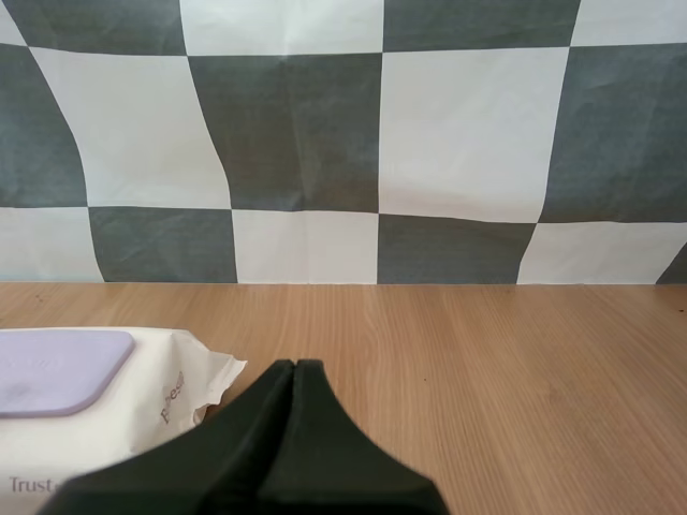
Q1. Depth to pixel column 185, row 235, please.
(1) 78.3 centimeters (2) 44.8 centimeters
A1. 2

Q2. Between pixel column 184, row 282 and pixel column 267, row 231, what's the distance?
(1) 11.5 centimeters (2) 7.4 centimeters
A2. 1

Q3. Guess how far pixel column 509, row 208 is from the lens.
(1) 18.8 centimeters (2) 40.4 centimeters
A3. 2

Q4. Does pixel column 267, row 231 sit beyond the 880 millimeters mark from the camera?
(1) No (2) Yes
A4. 1

